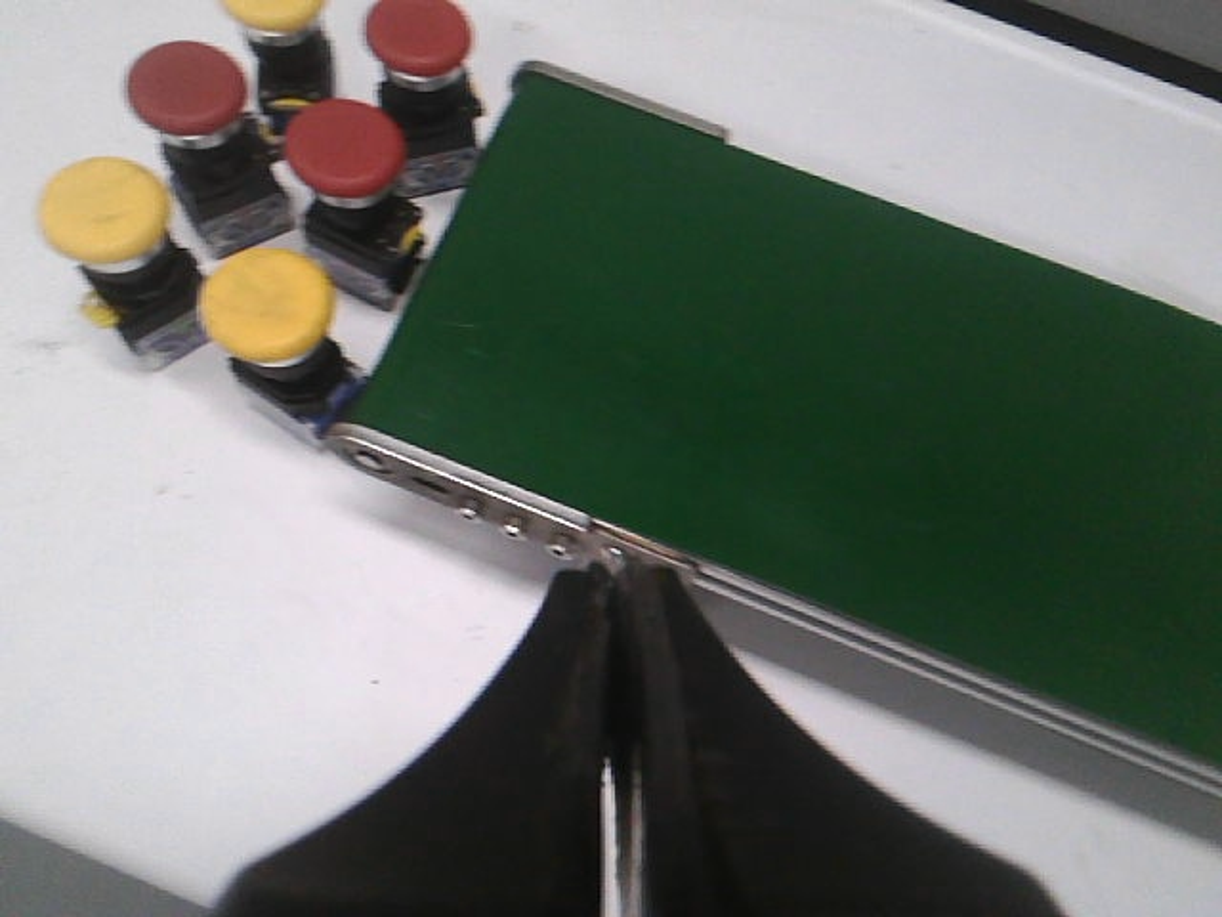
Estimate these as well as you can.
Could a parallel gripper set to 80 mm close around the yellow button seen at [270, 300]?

yes

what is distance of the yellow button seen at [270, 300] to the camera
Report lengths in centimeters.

27.8

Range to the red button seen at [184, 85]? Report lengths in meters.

0.306

